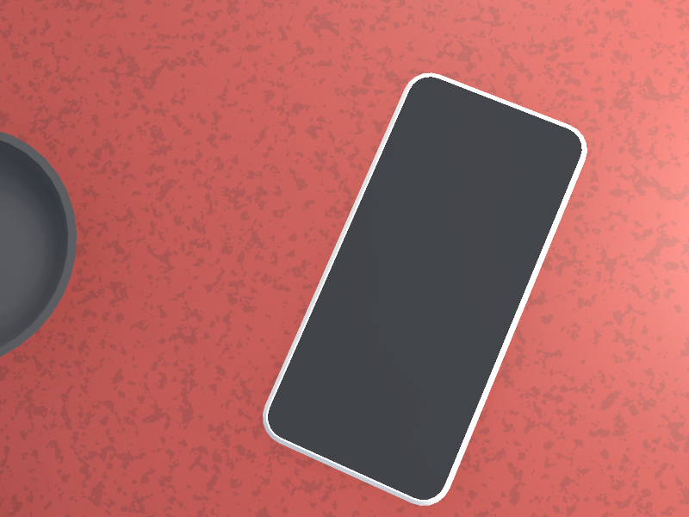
Input: How far off is the phone at (425, 288) from whoever took this picture? Report lengths in centimetres.
Output: approx. 33.8 cm
Input: How far off is the point at (486, 374) from whoever took this picture? Report lengths in centimetres.
Output: approx. 33.1 cm
Input: How far off is the point at (391, 82) from whoever took this picture? Report lengths in centimetres.
Output: approx. 35.9 cm
Input: How far off is the point at (298, 227) from whoever took this picture? Report lengths in centimetres.
Output: approx. 35.3 cm
Input: How far off is the point at (152, 40) from whoever took this picture? Report lengths in centimetres.
Output: approx. 36.9 cm
